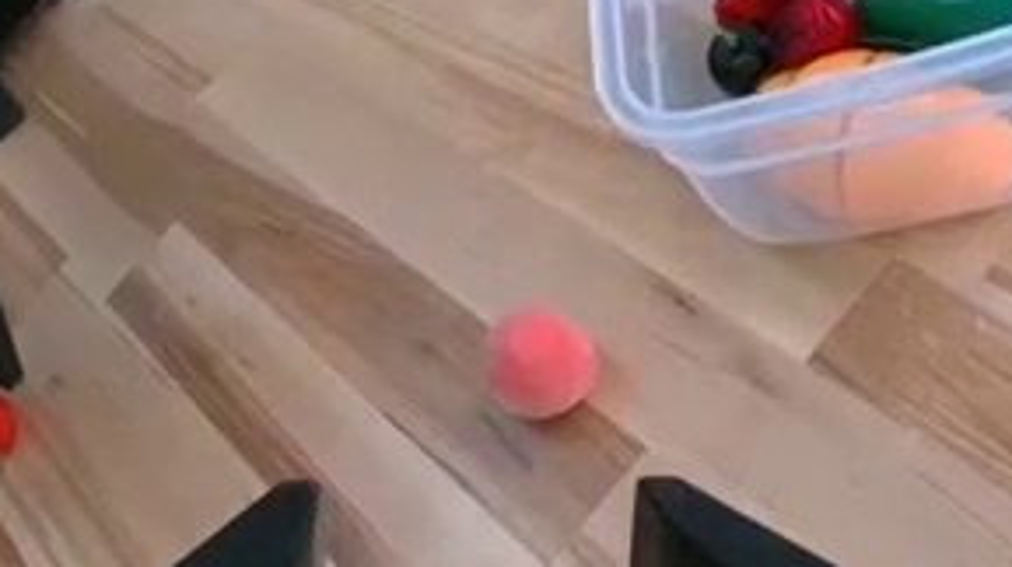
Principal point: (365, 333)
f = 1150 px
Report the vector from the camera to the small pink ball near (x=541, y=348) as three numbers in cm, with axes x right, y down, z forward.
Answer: [4.4, 0.5, 32.8]
